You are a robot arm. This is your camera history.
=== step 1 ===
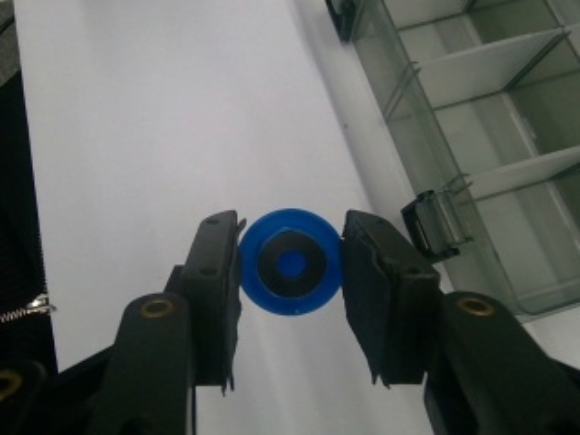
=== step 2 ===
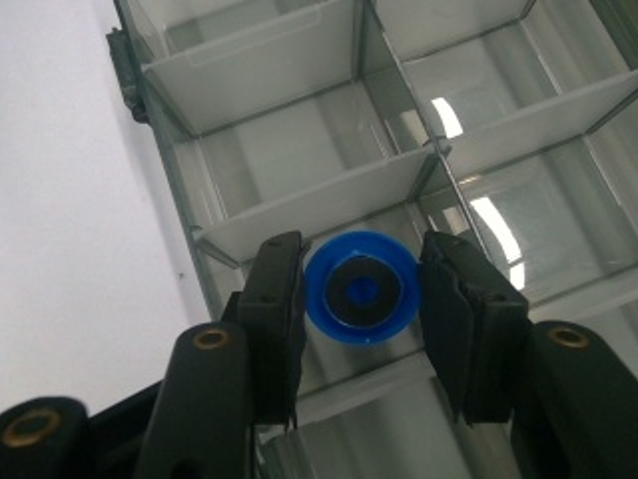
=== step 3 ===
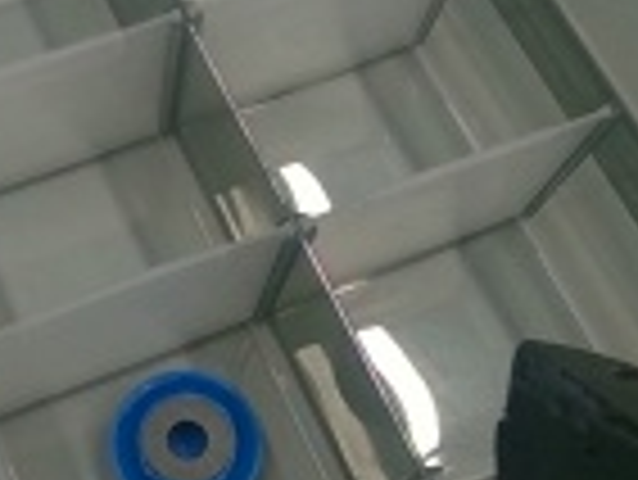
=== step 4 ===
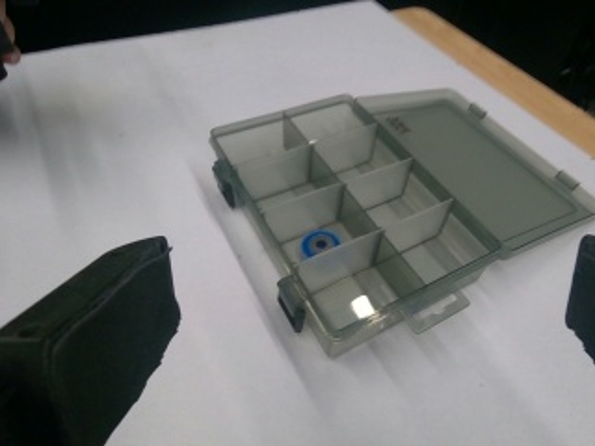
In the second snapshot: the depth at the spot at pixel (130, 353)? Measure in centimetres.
14.0
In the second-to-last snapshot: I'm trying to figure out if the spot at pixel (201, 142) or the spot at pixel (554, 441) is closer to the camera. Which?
spot at pixel (554, 441)
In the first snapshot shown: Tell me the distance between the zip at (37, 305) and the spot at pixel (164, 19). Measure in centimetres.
17.8
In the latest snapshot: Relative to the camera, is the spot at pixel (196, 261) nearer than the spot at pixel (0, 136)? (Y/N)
Y
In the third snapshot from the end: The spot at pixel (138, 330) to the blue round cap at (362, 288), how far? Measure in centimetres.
8.7
